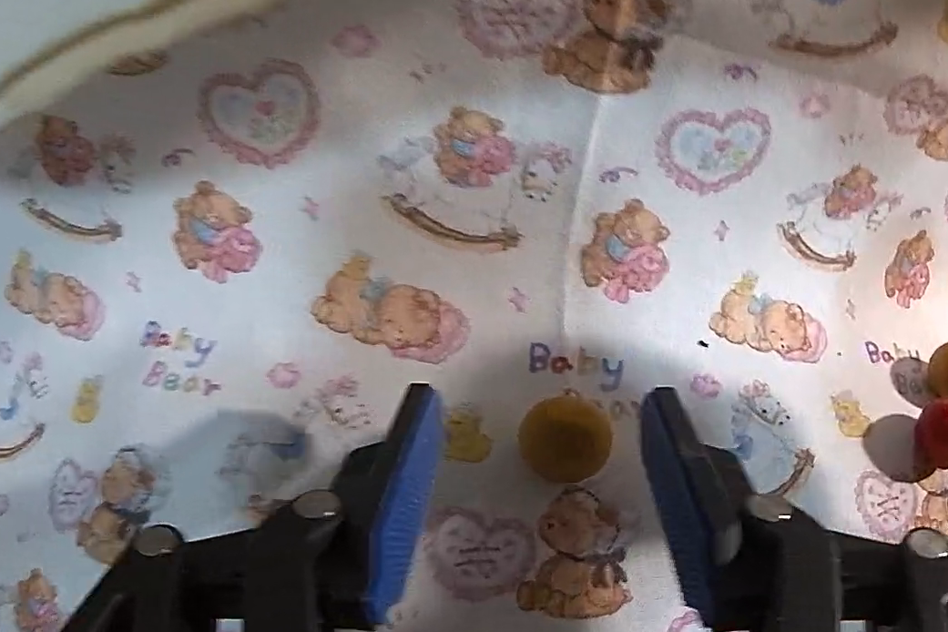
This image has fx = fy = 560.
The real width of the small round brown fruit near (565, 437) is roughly 0.9 inches.
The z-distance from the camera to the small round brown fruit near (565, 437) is 5.4 inches.
